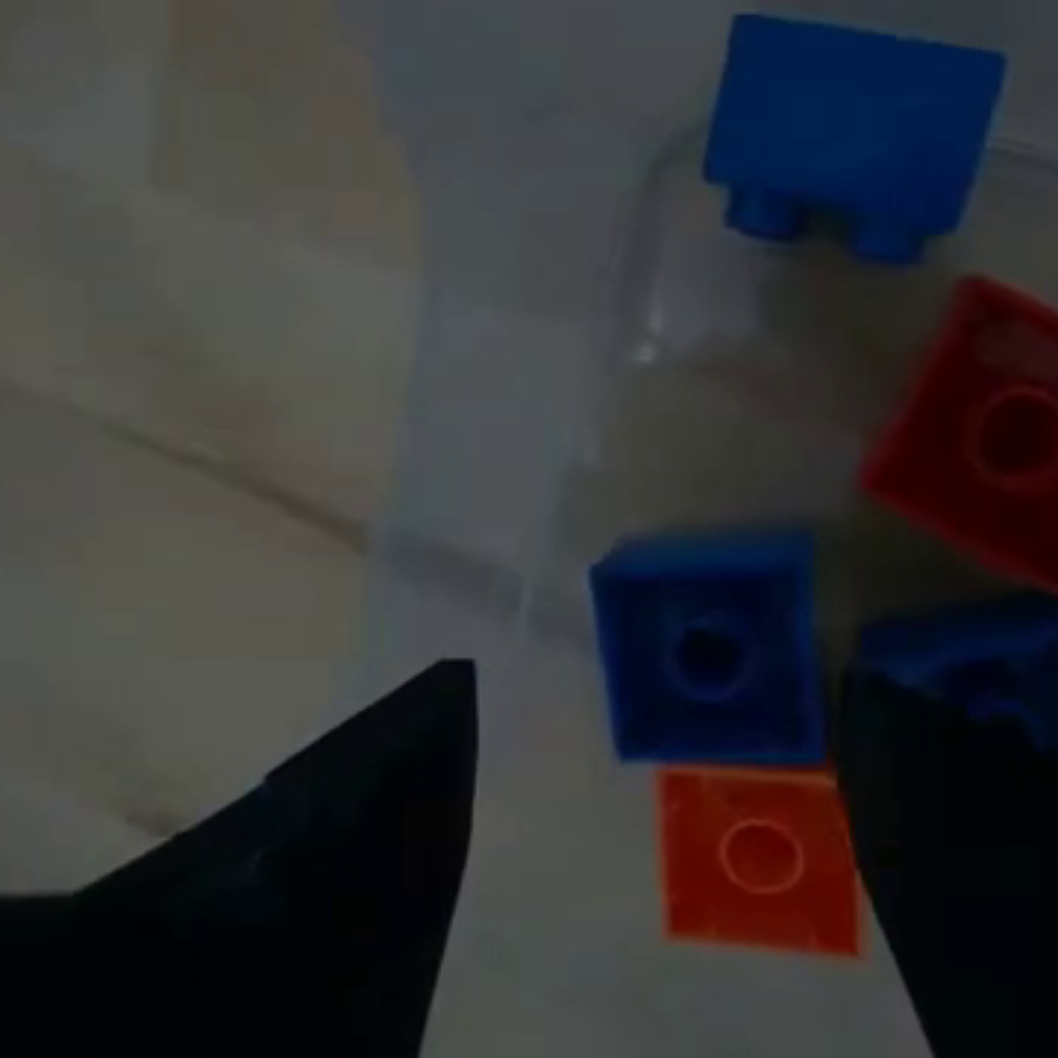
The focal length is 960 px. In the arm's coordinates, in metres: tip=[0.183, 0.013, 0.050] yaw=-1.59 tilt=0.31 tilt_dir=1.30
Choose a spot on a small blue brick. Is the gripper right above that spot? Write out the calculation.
Small blue brick: at (700, 598)
Going straight down, the gripper lands at: (712, 602)
Offset right in the picture ≈ -0.002 m
Offset up in the picture ≈ 0.001 m
Picture right, in the arm's axes = (cos(yaw), sin(yaw)) = (cos(-1.59), sin(-1.59)) = (-0.019, -1.000)
Picture up, in the arm's axes = (-sin(yaw), cos(yaw)) = (1.000, -0.019)
Move = offset right · picture right + offset up · picture up = -0.002 · (-0.019, -1.000) + 0.001 · (1.000, -0.019) = (0.001, 0.002) m
New position = tip + move = (0.183, 0.013) + (0.001, 0.002) = (0.184, 0.015) m
Distance to move = √(0.001² + 0.002²) = 0.002 m
Lined up (within 0.02 m)? 0.002 < 0.02, so yes
